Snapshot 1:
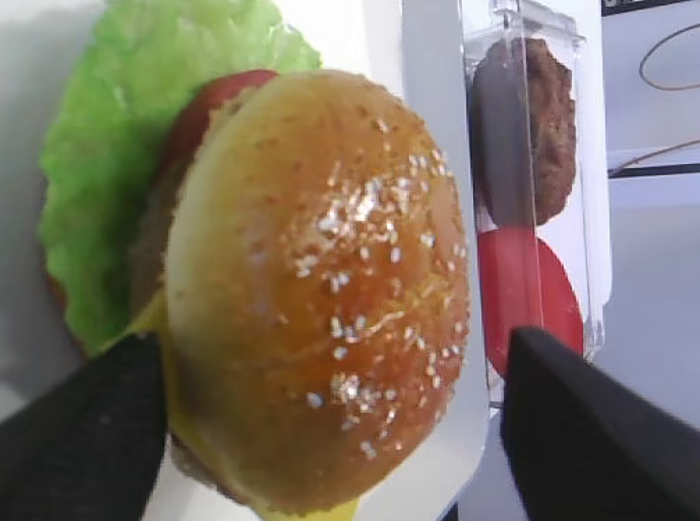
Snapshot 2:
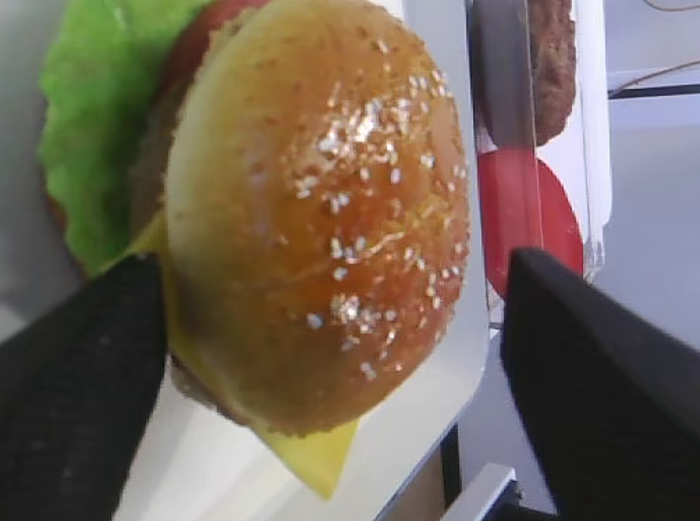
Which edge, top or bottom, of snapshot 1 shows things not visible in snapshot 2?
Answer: top
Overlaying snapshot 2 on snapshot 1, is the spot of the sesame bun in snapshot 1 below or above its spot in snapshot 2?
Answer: below
